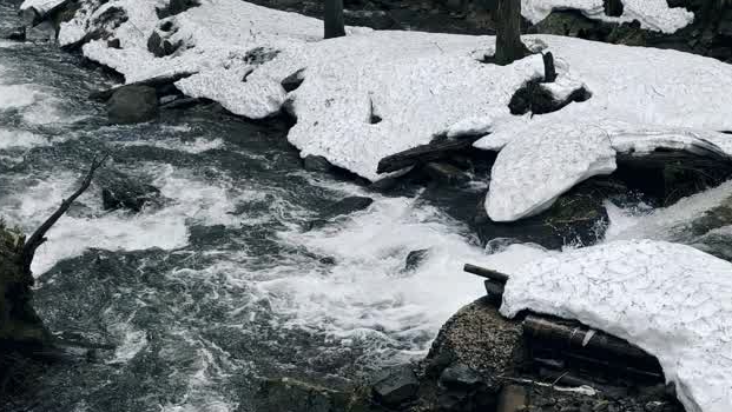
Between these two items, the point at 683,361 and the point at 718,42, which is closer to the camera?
the point at 683,361

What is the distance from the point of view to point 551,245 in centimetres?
1168

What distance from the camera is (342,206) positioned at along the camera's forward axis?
13.6m

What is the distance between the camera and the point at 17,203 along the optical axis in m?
13.9

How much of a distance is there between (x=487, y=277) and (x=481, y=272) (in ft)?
0.28

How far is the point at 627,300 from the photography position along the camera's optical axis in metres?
8.23

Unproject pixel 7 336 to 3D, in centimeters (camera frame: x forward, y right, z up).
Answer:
(917, -342, -125)

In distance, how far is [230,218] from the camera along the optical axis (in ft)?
43.6

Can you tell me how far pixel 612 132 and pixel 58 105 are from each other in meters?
11.0

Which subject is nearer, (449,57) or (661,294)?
(661,294)

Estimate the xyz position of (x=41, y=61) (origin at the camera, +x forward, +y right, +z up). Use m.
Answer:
(21.69, -7.34, 3.29)

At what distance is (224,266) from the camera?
1174 centimetres

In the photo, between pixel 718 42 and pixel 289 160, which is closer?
pixel 289 160

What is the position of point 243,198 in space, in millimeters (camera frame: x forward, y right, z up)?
(14025, -1816, 115)

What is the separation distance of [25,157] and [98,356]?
7.15 meters

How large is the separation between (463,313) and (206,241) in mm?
4501

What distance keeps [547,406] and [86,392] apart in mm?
4375

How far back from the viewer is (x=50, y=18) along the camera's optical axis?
82.1 feet

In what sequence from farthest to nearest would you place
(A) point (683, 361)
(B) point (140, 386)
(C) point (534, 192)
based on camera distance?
(C) point (534, 192), (B) point (140, 386), (A) point (683, 361)

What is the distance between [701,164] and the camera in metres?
12.9

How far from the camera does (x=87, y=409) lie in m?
8.78

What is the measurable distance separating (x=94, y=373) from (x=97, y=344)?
1.99 ft

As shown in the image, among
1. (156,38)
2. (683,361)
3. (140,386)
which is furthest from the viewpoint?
(156,38)
